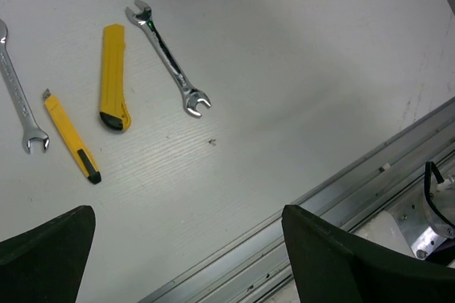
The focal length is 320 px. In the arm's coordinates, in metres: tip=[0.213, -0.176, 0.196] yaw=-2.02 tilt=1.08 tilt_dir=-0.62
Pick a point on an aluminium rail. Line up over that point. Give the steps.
Aluminium rail: at (262, 270)
Where the gripper would land: (139, 223)
Error right in the image ≈ 0.146 m
Error up in the image ≈ -0.055 m
Image right, in the arm's axes = (cos(yaw), sin(yaw)) = (cos(-2.02), sin(-2.02)) = (-0.434, -0.901)
Image up, in the arm's axes = (-sin(yaw), cos(yaw)) = (0.901, -0.434)
Move = error right * image right + error up * image up = 0.146 * (-0.434, -0.901) + (-0.055) * (0.901, -0.434) = (-0.113, -0.108) m
Goal = tip + move = (0.213, -0.176) + (-0.113, -0.108) = (0.100, -0.284) m
Length of the move = sqrt((-0.113)^2 + (-0.108)^2) = 0.156 m
Lined up to begin with (within 0.02 m)? 0.156 >= 0.02, so no
